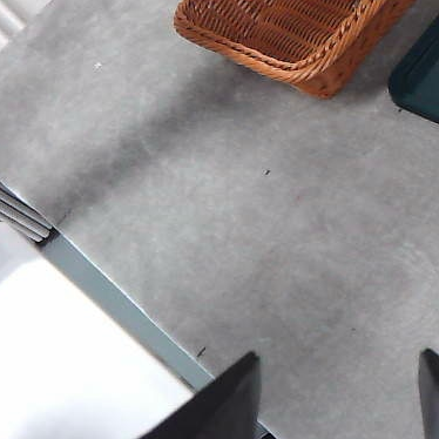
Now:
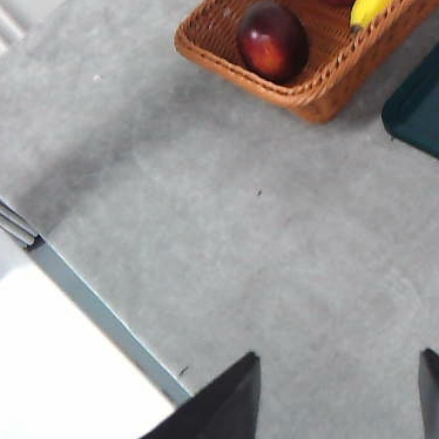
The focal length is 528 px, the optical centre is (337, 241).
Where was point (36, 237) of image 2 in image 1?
[51, 229]
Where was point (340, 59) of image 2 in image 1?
[343, 30]
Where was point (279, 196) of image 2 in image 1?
[288, 174]
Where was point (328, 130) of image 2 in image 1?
[333, 105]
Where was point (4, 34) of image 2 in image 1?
[4, 27]
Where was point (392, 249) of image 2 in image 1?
[405, 221]
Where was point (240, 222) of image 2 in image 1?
[249, 202]
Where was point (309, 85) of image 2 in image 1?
[312, 58]
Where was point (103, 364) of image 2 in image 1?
[122, 349]
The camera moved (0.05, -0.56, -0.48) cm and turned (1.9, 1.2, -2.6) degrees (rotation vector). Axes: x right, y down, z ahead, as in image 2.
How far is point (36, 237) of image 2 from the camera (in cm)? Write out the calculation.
Match in image 1: (51, 229)
Lens distortion: small
Corrected for the turn = (51, 229) rotated by (-1.9, -1.2, 2.6) degrees = (37, 233)
Disparity in y = 233 - 237 = -4 px, too small to triangulate
Depth by eye ≈ 51.6 cm
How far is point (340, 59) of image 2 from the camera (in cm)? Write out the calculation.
Match in image 1: (343, 30)
Lens distortion: small
Corrected for the turn = (343, 30) rotated by (-1.9, -1.2, 2.6) degrees = (341, 50)
Disparity in y = 50 - 59 = -9 px, too small to triangulate
Depth by eye ≈ 41.2 cm
